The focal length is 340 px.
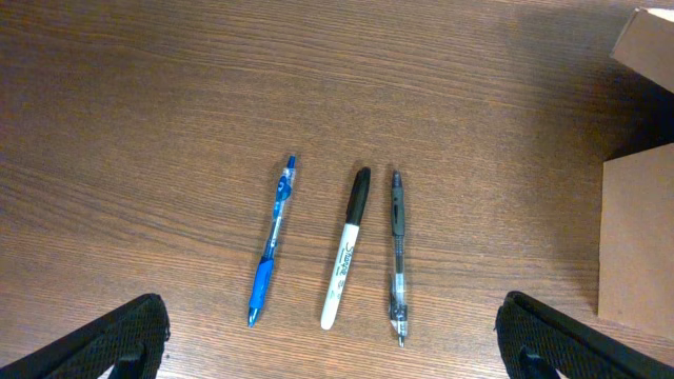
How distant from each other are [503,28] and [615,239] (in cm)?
21.0

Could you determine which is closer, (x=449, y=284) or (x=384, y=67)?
(x=449, y=284)

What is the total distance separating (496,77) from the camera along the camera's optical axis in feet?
1.028

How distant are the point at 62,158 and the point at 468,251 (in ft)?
1.196

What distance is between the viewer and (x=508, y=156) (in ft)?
0.990

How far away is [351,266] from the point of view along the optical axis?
28.7 centimetres

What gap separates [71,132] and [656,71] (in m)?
0.485

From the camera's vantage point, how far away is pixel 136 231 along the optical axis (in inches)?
11.47

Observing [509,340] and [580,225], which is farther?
[580,225]

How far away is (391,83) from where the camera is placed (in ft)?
1.024

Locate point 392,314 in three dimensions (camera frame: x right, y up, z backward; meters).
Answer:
(0.044, -0.101, -0.278)

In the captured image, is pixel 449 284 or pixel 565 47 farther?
pixel 565 47

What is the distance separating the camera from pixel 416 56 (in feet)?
1.038

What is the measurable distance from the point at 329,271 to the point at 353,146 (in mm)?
109

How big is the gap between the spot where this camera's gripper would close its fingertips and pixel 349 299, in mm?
197

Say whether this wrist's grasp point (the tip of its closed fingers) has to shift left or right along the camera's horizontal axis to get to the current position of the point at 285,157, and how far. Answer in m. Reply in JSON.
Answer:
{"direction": "left", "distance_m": 0.045}

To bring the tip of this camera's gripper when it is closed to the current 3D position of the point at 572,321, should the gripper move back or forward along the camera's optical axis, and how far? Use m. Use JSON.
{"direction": "back", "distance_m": 0.023}

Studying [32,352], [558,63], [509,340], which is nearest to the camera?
[509,340]

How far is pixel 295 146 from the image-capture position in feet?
0.994

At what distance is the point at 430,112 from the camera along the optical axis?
308 mm

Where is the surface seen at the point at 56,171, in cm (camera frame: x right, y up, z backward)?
(-24.9, 1.7, -29.9)

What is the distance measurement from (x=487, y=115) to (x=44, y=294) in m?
0.411

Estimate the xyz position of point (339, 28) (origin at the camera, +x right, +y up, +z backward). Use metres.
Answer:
(0.002, 0.152, -0.321)

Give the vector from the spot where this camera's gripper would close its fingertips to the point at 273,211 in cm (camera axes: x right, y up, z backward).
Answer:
(-5.3, 1.6, -19.2)

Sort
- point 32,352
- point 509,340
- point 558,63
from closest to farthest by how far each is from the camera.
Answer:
point 509,340, point 32,352, point 558,63

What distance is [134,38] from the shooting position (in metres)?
0.319

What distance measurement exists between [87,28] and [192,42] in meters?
0.101
